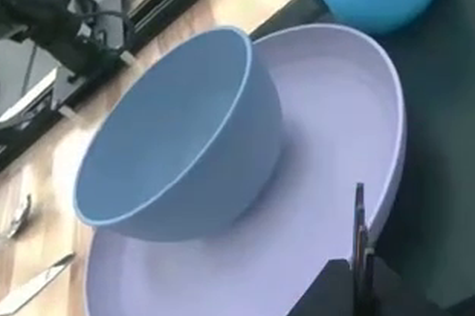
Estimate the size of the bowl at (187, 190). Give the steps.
True span ≈ 12.1 cm
Edges: (120, 232), (259, 59)
Span in pixels = √((259 − 120)² + (232 − 59)²) = 222 px
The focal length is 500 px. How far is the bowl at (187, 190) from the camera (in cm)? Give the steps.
Depth = focal length × true span ÷ span in pixels = 500 × 12.1 ÷ 222 = 27.3 cm
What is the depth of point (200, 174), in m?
0.252
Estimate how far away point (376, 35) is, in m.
0.360
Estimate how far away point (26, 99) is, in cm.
73.1
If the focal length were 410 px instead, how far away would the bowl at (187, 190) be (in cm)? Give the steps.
Depth = focal length × true span ÷ span in pixels = 410 × 12.1 ÷ 222 = 22.3 cm
